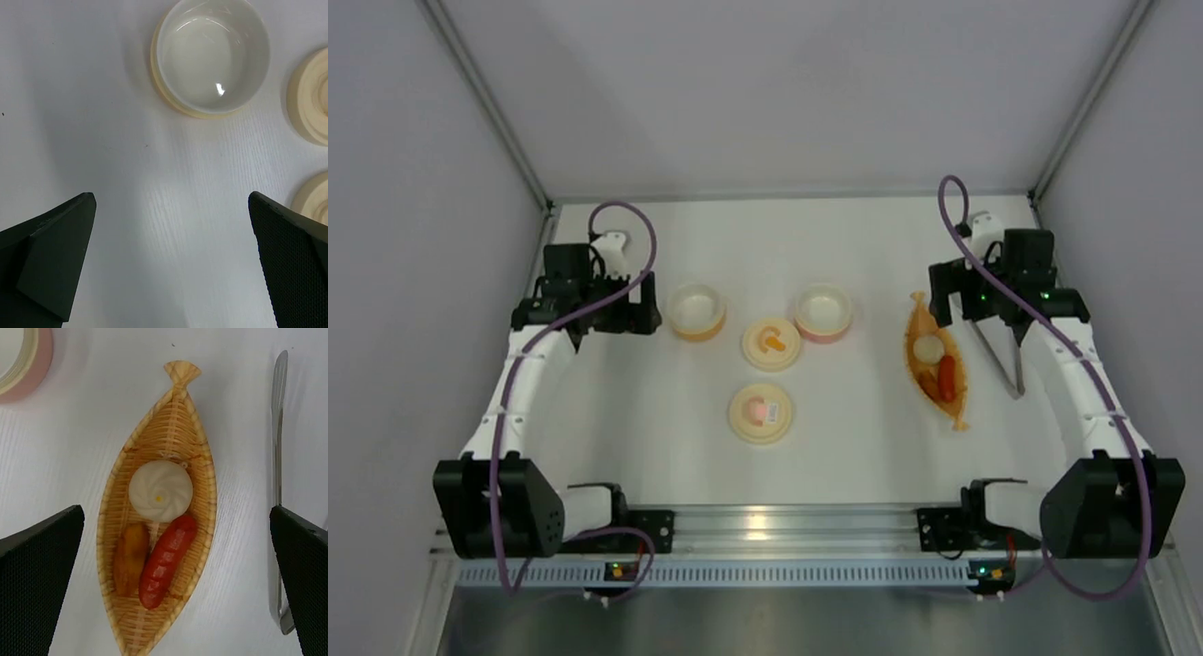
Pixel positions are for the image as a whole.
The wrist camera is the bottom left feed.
the cream-white ball at <159, 491>, width
Answer in m. No need to be exact.
~0.06 m
Determine the physical width of the red-orange sausage at <165, 560>. Answer in m. No need to be exact.
~0.03 m
How long does the red-orange sausage at <165, 560> measure from end to end, in m? No need to be exact.
~0.09 m
Judging from the image, how far is the cream-white ball at <159, 491> from the orange boat-shaped tray at <193, 426>, in m? No need to be exact.
~0.07 m
